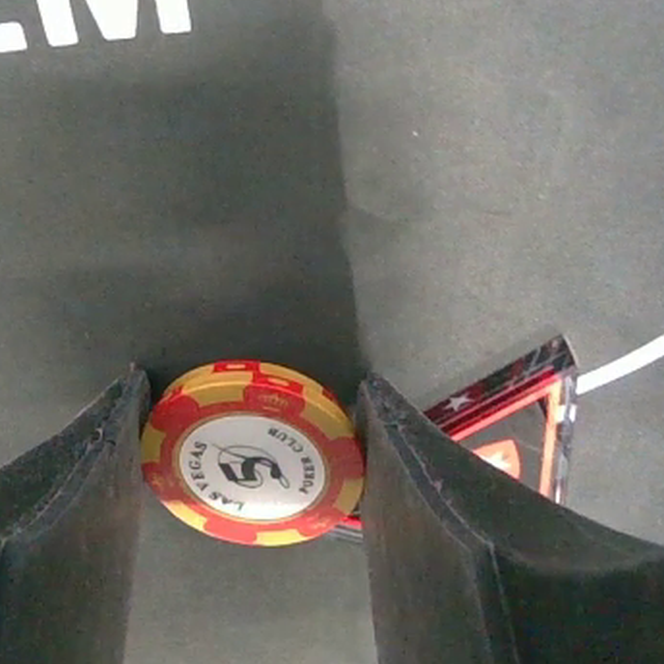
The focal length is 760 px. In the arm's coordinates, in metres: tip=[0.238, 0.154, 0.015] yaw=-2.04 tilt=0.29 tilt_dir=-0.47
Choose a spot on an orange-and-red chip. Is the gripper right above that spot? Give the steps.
Orange-and-red chip: at (249, 448)
Where the gripper would land: (254, 393)
Offset right in the image ≈ -0.001 m
Offset up in the image ≈ 0.000 m
Image right, in the arm's axes = (cos(yaw), sin(yaw)) = (cos(-2.04), sin(-2.04)) = (-0.452, -0.892)
Image up, in the arm's axes = (-sin(yaw), cos(yaw)) = (0.892, -0.452)
Move = offset right × image right + offset up × image up = -0.001 × (-0.452, -0.892) + 0.000 × (0.892, -0.452) = (0.000, 0.001) m
Goal = tip + move = (0.238, 0.154) + (0.000, 0.001) = (0.238, 0.155) m
Distance to move = √(0.000² + 0.001²) = 0.001 m
Lined up (within 0.02 m)? 0.001 < 0.02, so yes
